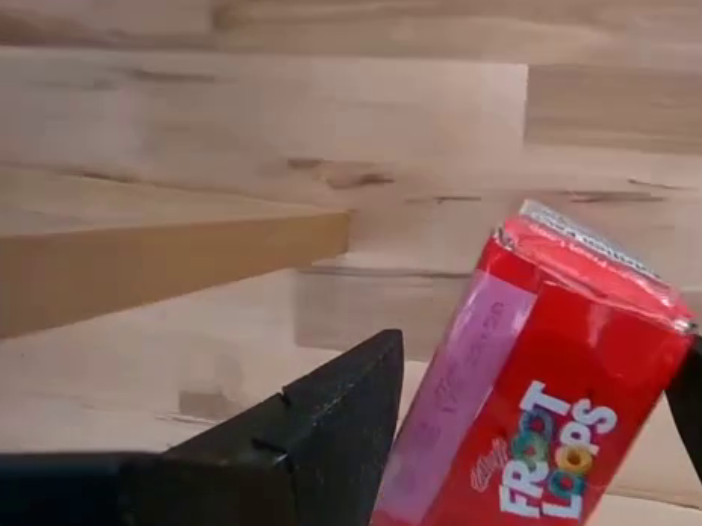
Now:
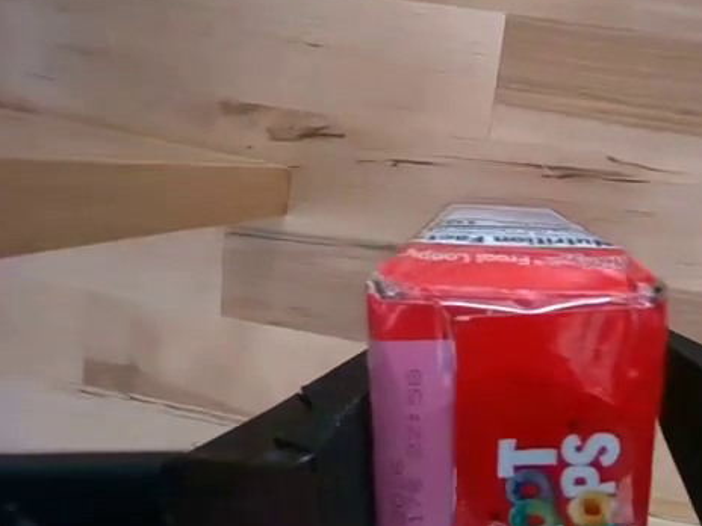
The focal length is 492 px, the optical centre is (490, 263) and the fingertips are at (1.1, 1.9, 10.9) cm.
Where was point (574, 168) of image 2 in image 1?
[599, 192]
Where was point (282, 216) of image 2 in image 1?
[344, 254]
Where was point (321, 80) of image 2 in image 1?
[372, 134]
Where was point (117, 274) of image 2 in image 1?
[205, 315]
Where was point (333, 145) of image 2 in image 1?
[385, 189]
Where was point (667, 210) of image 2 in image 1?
[687, 223]
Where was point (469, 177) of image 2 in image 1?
[506, 207]
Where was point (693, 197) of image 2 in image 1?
out of view
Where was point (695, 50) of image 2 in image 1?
out of view
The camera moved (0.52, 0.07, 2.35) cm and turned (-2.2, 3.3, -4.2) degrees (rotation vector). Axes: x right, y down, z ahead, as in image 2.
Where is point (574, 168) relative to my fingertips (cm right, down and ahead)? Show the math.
Match in image 1: (599, 192)
Lens distortion: small
Corrected for the turn = (599, 192) rotated by (2.2, -3.3, 4.2) degrees = (576, 181)
Disparity in y = 181 - 168 = 13 px
Pixels from centre = 181 - 263 = -82 px
Depth = (focal length · move down - pixels from centre · move ahead) / disparity = (492 · 0.07 - (-82) · 2.35) / 13 = (34.44 - (-192.7)) / 13 = 227.14 / 13 = 17.5 cm
Right of the camera = (x - centre x) · depth / focal length = (574 - 490) · 17.5 / 492 = 3.0 cm
Down from the camera = (y - centre y) · depth / focal length = (168 - 263) · 17.5 / 492 = -3.4 cm
Offset = (right, down, depth) - fingertips = (3.0, -3.4, 17.5) - (1.1, 1.9, 10.9) = (1.9, -5.3, 6.6) cm
Between the fingers? no
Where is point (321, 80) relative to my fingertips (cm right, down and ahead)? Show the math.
Match in image 1: (372, 134)
Lens distortion: small
Corrected for the turn = (372, 134) rotated by (2.2, -3.3, 4.2) degrees = (351, 102)
Disparity in x = 351 - 321 = 30 px
Pixels from centre = 351 - 490 = -139 px
Depth = (focal length · move right - pixels from centre · move ahead) / disparity = (492 · 0.52 - (-139) · 2.35) / 30 = (255.84 - (-326.65)) / 30 = 582.49 / 30 = 19.4 cm
Right of the camera = (x - centre x) · depth / focal length = (321 - 490) · 19.4 / 492 = -6.7 cm
Down from the camera = (y - centre y) · depth / focal length = (80 - 263) · 19.4 / 492 = -7.2 cm
Offset = (right, down, depth) - fingertips = (-6.7, -7.2, 19.4) - (1.1, 1.9, 10.9) = (-7.8, -9.1, 8.5) cm
Between the fingers? no
